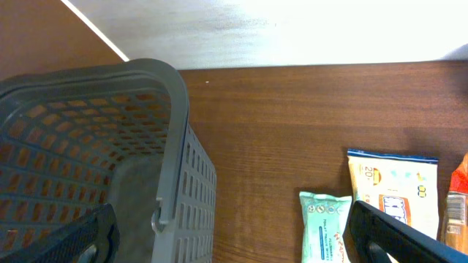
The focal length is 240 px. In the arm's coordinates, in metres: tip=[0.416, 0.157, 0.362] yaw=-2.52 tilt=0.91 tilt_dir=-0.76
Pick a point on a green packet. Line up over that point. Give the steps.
Green packet: at (325, 208)
Where the gripper would land: (282, 235)
Offset right in the image ~ 0.076 m
Offset up in the image ~ 0.041 m
Image right, in the arm's axes = (cos(yaw), sin(yaw)) = (cos(-2.52), sin(-2.52)) = (-0.813, -0.582)
Image up, in the arm's axes = (-sin(yaw), cos(yaw)) = (0.582, -0.813)
Move = offset right * image right + offset up * image up = 0.076 * (-0.813, -0.582) + 0.041 * (0.582, -0.813) = (-0.038, -0.078) m
New position = tip + move = (0.416, 0.157) + (-0.038, -0.078) = (0.378, 0.079) m
Distance to move = sqrt((-0.038)**2 + (-0.078)**2) = 0.087 m
Lined up to begin with (within 0.02 m)? 0.087 >= 0.02, so no
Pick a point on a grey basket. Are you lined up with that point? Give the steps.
Grey basket: at (96, 131)
Where the gripper would land: (282, 235)
Offset right in the image ~ -0.297 m
Offset up in the image ~ 0.161 m
Image right, in the arm's axes = (cos(yaw), sin(yaw)) = (cos(-2.52), sin(-2.52)) = (-0.813, -0.582)
Image up, in the arm's axes = (-sin(yaw), cos(yaw)) = (0.582, -0.813)
Move = offset right * image right + offset up * image up = -0.297 * (-0.813, -0.582) + 0.161 * (0.582, -0.813) = (0.335, 0.042) m
New position = tip + move = (0.416, 0.157) + (0.335, 0.042) = (0.751, 0.199) m
Distance to move = sqrt(0.335**2 + 0.042**2) = 0.338 m
Lined up (within 0.02 m)? 0.338 >= 0.02, so no
